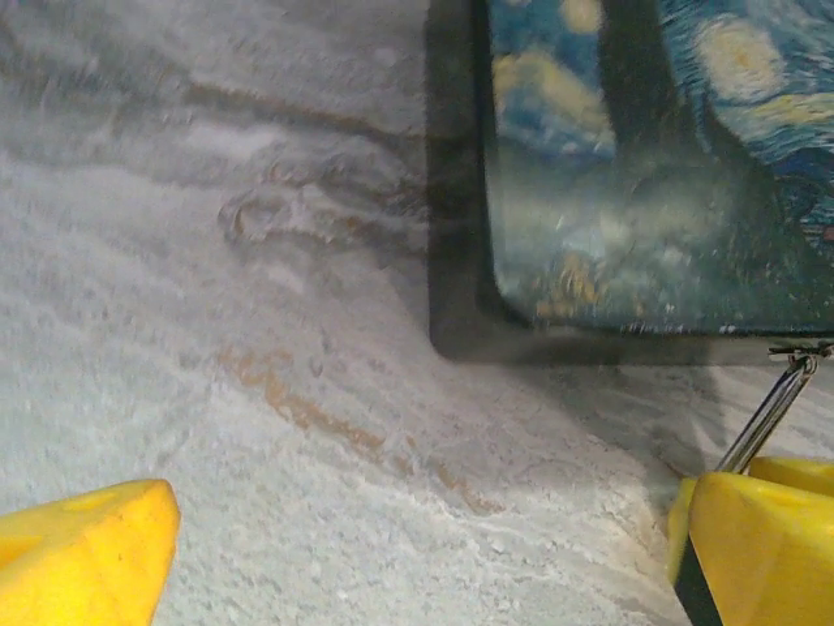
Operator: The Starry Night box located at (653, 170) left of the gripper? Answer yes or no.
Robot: No.
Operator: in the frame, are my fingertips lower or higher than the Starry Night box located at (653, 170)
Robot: Lower.
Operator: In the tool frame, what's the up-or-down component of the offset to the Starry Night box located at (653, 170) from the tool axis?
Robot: Up by 1.8 inches.
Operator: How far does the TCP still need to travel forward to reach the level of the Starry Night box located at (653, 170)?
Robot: 3.2 inches.
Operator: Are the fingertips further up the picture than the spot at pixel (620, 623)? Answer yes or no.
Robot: Yes.
